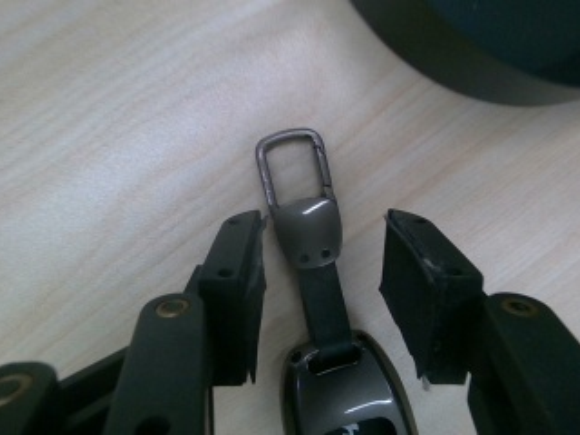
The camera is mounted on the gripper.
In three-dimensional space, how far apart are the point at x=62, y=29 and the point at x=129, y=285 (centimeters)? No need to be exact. Somewhere around 8 centimeters.
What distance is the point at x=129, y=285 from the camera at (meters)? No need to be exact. 0.12 meters, roughly.
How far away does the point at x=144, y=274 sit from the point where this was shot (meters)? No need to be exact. I'd say 0.12 meters.
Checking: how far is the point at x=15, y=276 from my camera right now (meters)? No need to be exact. About 0.12 meters.
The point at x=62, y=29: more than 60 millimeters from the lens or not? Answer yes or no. yes
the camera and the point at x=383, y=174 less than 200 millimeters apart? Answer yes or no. yes
